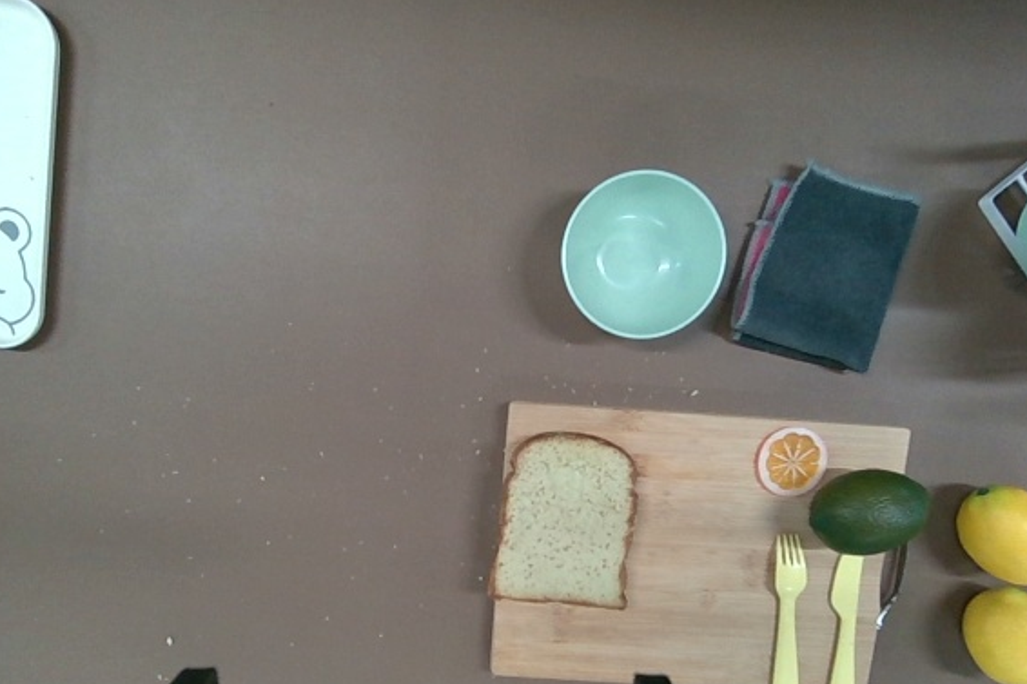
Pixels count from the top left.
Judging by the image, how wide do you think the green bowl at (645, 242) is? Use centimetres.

About 11.8cm

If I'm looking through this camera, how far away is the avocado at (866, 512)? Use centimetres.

About 51.8cm

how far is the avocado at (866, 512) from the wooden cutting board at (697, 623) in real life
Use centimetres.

About 16.3cm

